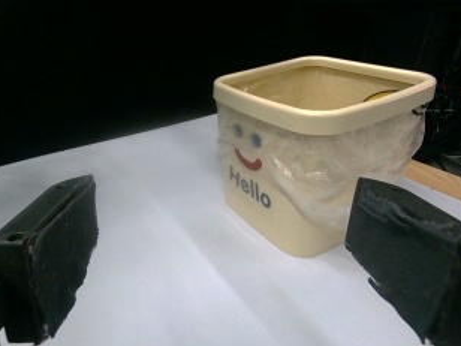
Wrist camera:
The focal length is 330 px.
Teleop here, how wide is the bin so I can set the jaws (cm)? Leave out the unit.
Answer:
17.6
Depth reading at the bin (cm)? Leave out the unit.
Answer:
26.5
